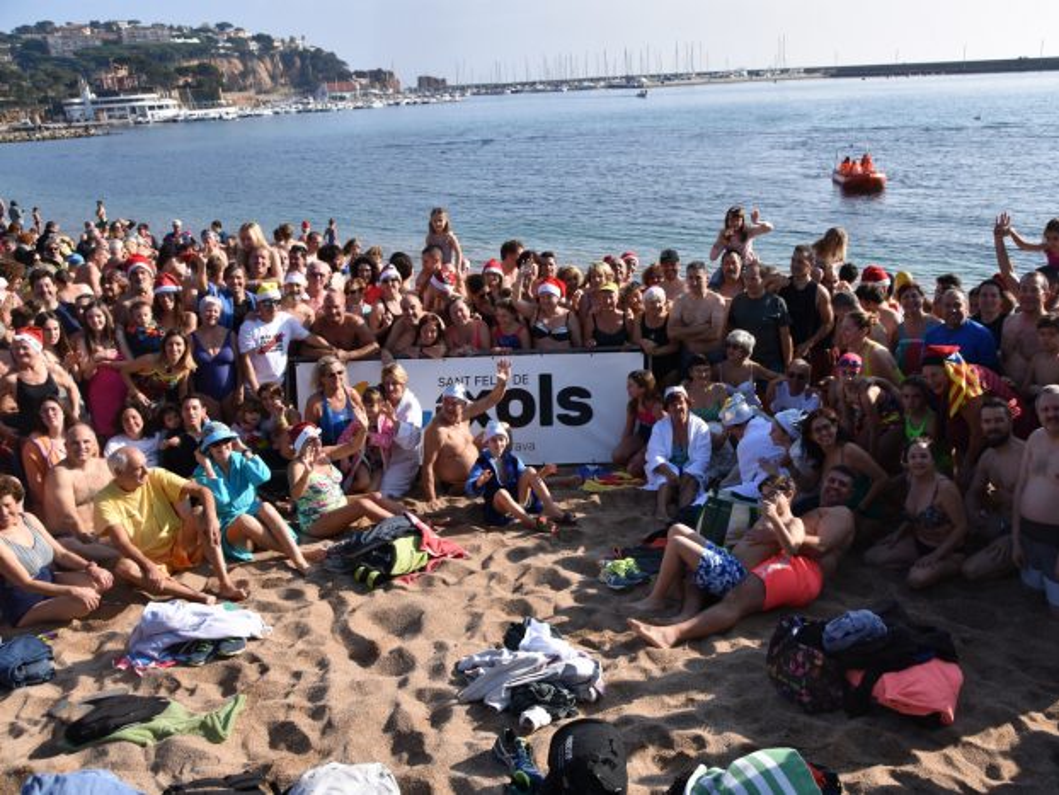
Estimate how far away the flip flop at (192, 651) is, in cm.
575.8
